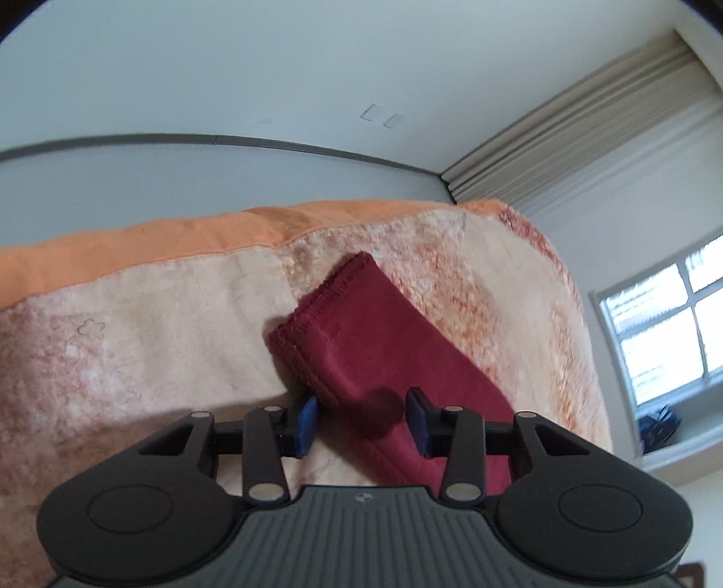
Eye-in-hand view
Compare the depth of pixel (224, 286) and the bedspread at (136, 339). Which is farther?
pixel (224, 286)

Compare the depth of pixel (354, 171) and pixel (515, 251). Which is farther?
pixel (354, 171)

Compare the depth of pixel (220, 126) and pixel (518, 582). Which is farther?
pixel (220, 126)

